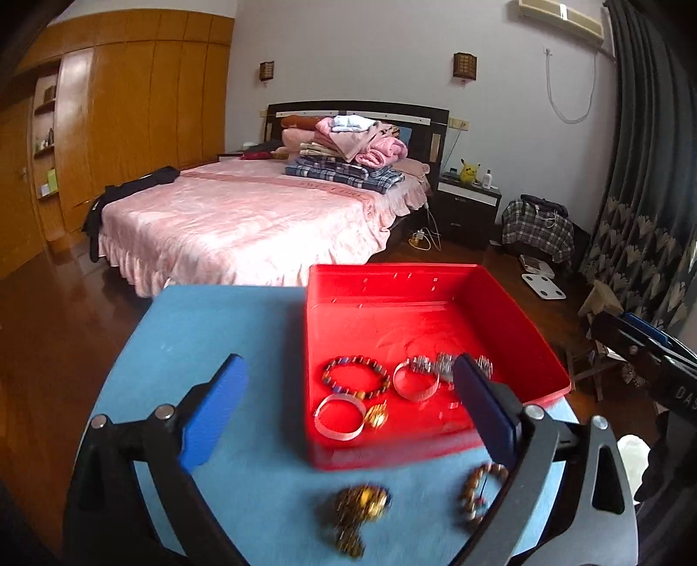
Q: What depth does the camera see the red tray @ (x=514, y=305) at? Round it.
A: 28 centimeters
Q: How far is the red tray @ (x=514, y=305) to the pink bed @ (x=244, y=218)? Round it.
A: 75 centimeters
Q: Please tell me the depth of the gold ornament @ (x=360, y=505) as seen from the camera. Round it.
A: 14 centimeters
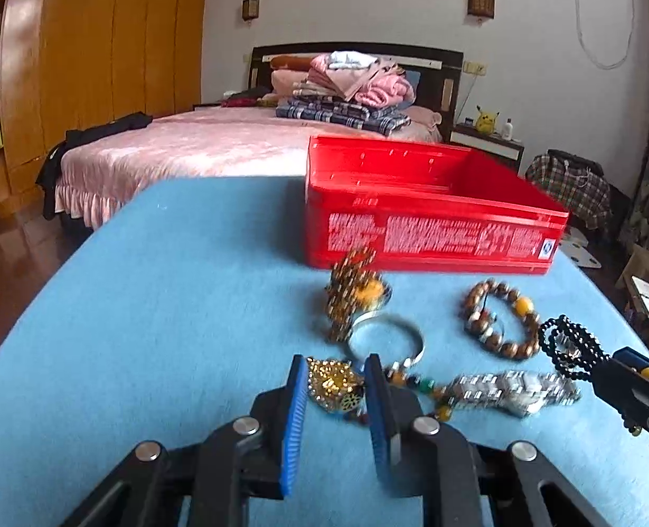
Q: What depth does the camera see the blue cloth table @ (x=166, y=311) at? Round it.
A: 21 centimeters
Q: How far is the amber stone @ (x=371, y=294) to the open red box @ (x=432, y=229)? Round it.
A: 7 centimeters
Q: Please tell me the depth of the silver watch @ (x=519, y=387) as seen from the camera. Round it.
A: 15 centimeters
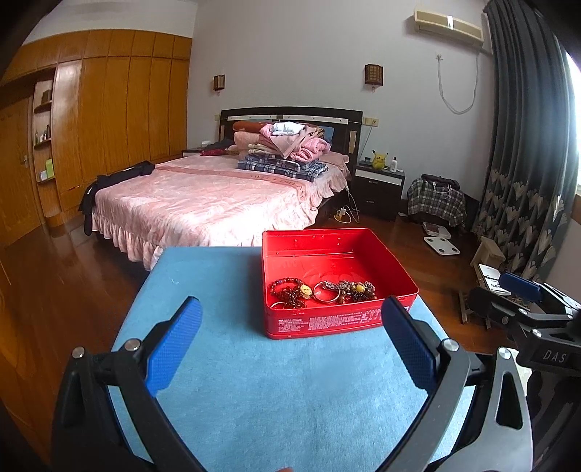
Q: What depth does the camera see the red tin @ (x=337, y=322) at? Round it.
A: 31 centimeters
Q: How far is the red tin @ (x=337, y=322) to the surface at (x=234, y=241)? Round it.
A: 59 centimeters
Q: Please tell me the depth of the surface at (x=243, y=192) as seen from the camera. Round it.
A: 107 centimeters
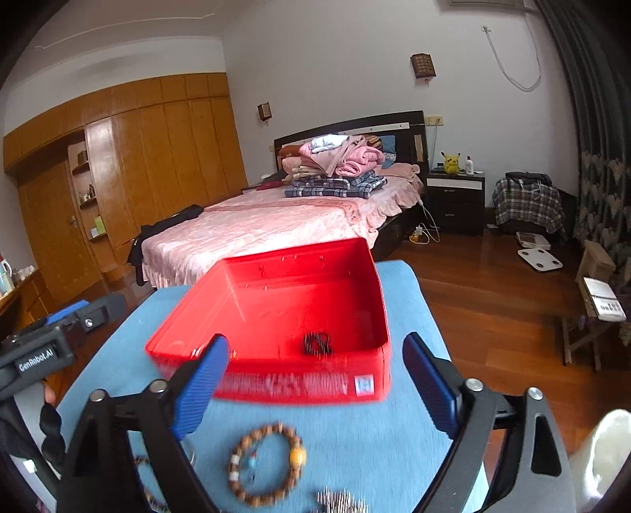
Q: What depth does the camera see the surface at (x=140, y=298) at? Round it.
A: 190 centimeters
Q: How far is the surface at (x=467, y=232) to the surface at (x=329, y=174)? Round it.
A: 120 centimeters
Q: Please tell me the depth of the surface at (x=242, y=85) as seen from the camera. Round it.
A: 276 centimeters
